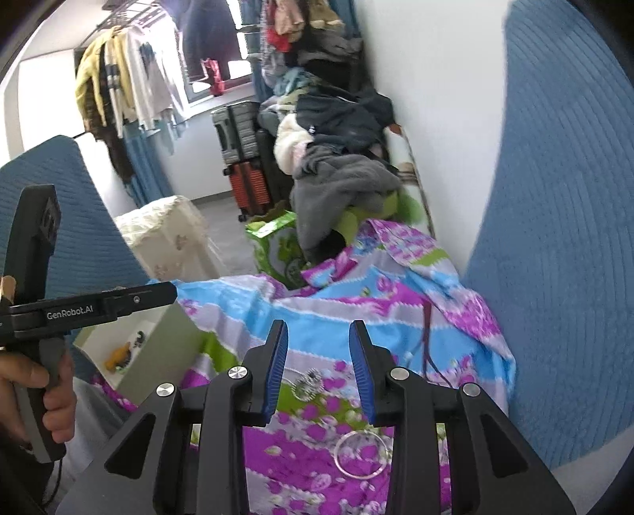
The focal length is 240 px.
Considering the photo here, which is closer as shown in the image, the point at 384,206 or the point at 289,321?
the point at 289,321

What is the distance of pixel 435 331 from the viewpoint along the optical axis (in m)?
0.330

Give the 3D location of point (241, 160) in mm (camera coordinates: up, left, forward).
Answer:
(677, 479, 1436)

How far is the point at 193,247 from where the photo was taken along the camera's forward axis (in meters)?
0.821

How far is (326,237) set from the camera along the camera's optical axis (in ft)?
2.284

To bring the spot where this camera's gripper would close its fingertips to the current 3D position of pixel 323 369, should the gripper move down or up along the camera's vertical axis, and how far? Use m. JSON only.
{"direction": "down", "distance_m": 0.112}

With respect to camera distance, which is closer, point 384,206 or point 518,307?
point 518,307

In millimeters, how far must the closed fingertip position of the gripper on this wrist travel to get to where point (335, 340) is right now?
245

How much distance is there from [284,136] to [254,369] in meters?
1.243

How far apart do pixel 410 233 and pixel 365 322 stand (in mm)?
291

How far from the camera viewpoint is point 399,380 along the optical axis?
0.071 m

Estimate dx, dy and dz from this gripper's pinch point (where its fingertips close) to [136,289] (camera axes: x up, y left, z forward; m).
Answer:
(0.018, 0.131, 0.012)

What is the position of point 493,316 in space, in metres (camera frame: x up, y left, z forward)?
(-0.071, -0.246, 0.264)

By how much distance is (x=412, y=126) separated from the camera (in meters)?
0.688

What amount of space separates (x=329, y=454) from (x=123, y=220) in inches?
35.60

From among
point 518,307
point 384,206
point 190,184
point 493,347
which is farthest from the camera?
point 190,184

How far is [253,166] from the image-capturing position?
1.461 metres

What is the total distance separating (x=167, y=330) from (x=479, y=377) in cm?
43.8

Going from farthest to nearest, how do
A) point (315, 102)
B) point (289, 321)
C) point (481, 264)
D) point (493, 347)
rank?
point (315, 102) > point (289, 321) > point (481, 264) > point (493, 347)

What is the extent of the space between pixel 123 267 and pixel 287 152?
2.794 ft

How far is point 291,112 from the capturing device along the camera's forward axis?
3.393 ft

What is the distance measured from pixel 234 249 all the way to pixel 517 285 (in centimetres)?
145.0

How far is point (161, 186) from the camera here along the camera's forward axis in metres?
2.042

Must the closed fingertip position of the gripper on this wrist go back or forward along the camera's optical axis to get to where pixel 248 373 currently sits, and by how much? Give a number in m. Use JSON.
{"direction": "back", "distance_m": 0.054}

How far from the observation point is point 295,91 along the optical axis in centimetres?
110.9

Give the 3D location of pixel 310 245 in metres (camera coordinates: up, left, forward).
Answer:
(0.056, 0.012, 0.731)

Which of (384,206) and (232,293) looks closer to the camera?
(232,293)
